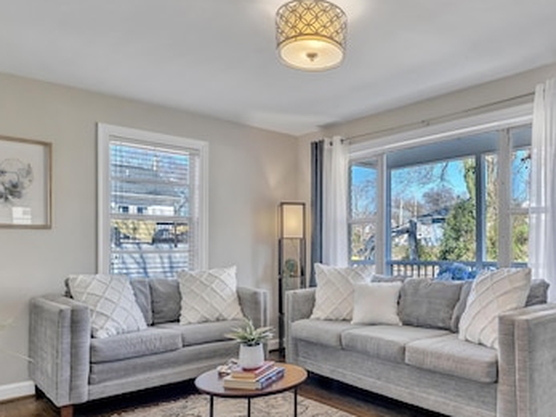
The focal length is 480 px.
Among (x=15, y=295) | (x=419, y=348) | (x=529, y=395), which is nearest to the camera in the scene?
(x=529, y=395)

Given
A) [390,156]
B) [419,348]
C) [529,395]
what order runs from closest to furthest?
[529,395], [419,348], [390,156]

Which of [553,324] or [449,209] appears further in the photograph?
[449,209]

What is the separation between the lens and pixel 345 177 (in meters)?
4.85

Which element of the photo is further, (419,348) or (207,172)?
(207,172)

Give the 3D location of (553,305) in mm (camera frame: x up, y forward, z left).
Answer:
(-581, 2615, -1668)

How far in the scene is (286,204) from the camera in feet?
16.9

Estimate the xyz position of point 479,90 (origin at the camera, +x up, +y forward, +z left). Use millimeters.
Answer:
(922, 3643, -1596)

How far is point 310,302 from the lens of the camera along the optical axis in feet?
13.3

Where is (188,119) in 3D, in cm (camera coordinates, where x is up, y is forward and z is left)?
(81, 476, 79)

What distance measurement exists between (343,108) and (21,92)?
2.52 m

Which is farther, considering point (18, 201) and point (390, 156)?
point (390, 156)

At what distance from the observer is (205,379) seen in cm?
261

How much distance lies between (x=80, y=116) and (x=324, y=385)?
292 cm

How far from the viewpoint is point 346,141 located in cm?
484

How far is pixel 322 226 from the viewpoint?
4.94 m

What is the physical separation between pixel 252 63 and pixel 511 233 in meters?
2.28

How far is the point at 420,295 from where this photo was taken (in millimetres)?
3521

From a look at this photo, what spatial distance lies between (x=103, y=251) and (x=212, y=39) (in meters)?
2.04

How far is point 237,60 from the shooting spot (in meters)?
3.43

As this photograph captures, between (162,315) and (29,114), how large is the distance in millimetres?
1801

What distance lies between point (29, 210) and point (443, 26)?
3.22 m

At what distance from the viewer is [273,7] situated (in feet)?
8.79
